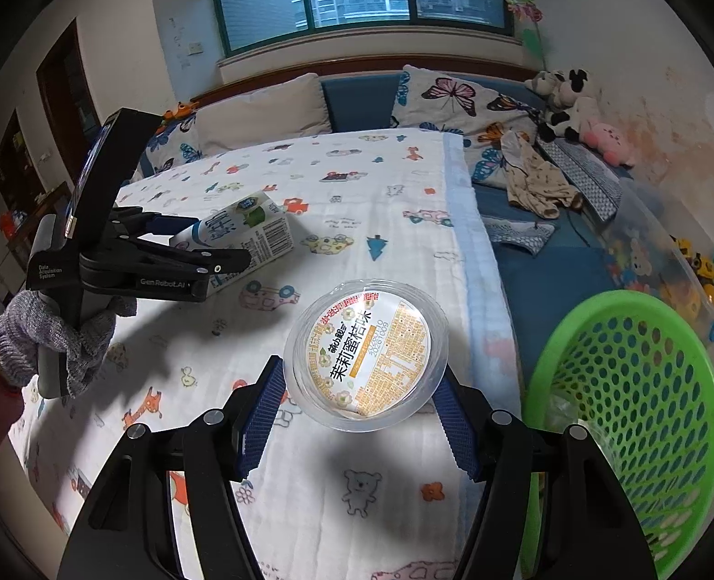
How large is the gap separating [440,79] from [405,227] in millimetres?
983

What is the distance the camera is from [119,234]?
12.9 centimetres

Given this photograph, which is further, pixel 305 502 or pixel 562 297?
pixel 562 297

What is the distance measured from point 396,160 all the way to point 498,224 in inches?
19.03

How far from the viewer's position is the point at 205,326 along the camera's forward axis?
8.07 inches

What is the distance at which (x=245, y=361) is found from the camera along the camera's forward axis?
0.594 ft

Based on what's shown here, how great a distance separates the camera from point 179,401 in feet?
0.532

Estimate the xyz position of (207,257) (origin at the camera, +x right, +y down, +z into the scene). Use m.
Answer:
(-0.096, -0.021, 0.163)

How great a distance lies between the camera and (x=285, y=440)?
0.143 meters

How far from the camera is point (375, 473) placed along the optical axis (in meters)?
0.126

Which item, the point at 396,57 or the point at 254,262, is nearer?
the point at 254,262

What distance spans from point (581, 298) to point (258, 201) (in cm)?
68.2

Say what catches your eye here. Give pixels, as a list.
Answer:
- clear plastic cup (365, 355)
- knitted sleeve (49, 341)
- green basket (629, 406)

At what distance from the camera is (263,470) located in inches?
5.16

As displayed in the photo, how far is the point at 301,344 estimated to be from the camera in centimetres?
11.8

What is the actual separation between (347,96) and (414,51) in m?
0.796

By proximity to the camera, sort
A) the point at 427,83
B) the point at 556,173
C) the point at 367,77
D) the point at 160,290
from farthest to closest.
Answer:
the point at 367,77 → the point at 427,83 → the point at 556,173 → the point at 160,290

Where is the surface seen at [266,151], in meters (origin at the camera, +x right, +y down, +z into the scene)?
(-0.167, -0.256, 0.460)
